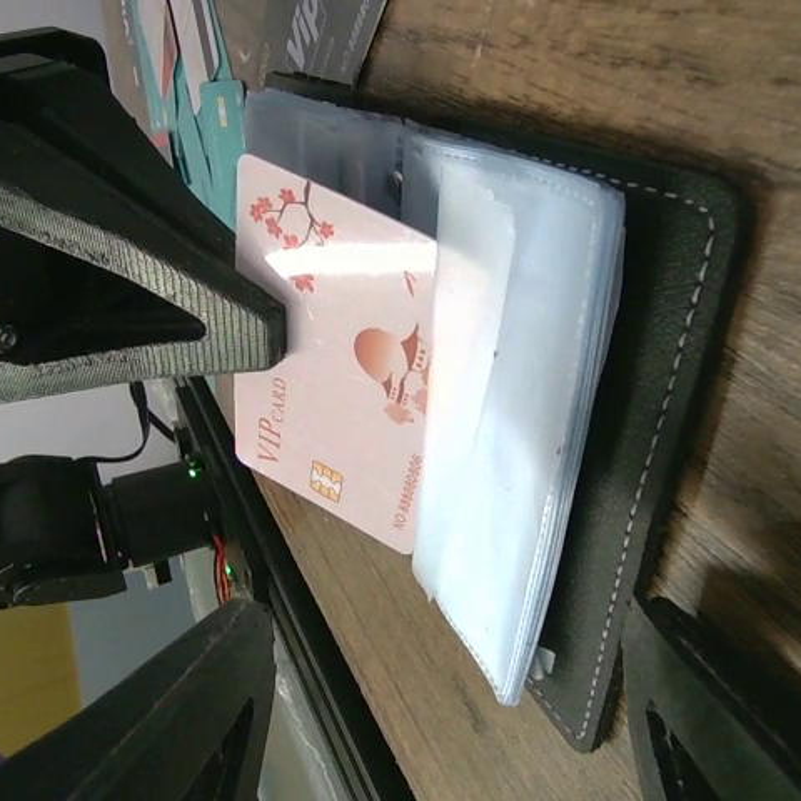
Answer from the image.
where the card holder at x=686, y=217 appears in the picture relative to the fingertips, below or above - Above.
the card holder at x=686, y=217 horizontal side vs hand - Right.
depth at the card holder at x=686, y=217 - 0.08 metres.
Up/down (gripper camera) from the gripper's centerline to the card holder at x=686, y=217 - Up.
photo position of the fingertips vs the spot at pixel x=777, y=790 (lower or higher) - Higher.
